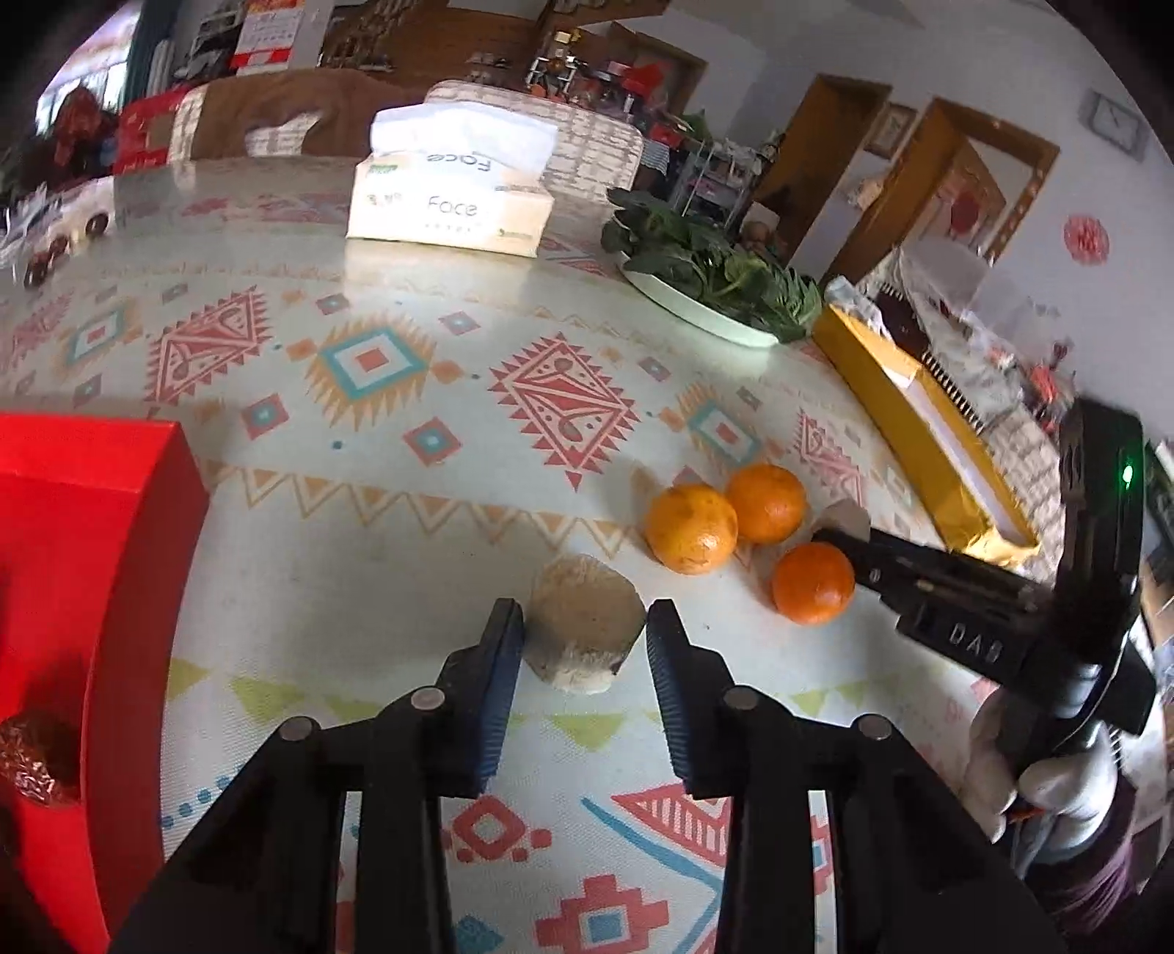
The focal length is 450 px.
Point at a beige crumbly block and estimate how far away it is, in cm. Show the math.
Position in the image: (584, 632)
Endpoints: (529, 597), (628, 654)
Apparent size = √((628 - 529)² + (654 - 597)²) = 114 px
Actual size ≈ 3.0 cm
Distance from the camera = focal length × actual size / apparent size = 450 × 3.0 / 114 = 11.8 cm
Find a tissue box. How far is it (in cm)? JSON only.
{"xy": [452, 195], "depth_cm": 23.8}
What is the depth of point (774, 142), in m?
2.678
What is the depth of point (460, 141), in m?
0.234
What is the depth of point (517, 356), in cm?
21.5
